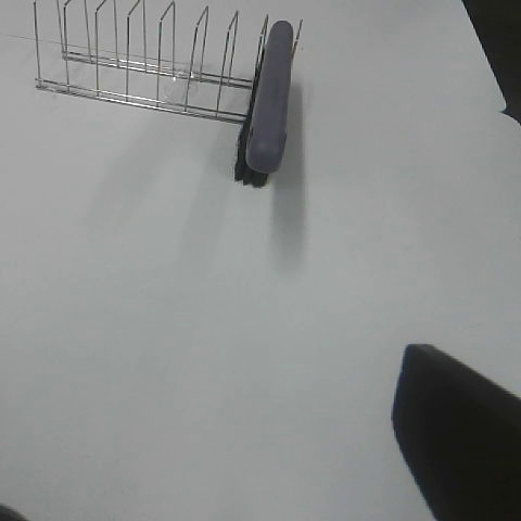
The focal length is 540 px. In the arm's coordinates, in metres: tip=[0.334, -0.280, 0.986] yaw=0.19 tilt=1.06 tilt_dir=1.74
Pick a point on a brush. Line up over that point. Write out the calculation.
Brush: pixel (267, 98)
Where the gripper would land: below the picture
Error right in the picture: about 0.075 m
Error up in the picture: about 0.317 m
Picture right, in the arm's axes = (cos(yaw), sin(yaw)) = (cos(0.19), sin(0.19)) = (0.982, 0.189)
Picture up, in the arm's axes = (-sin(yaw), cos(yaw)) = (-0.189, 0.982)
Move = error right * picture right + error up * picture up = 0.075 * (0.982, 0.189) + 0.317 * (-0.189, 0.982) = (0.014, 0.325) m
Goal = tip + move = (0.334, -0.280) + (0.014, 0.325) = (0.348, 0.045) m
Length of the move = sqrt(0.014^2 + 0.325^2) = 0.325 m
Already lined up (within 0.02 m)? 0.325 >= 0.02, so no
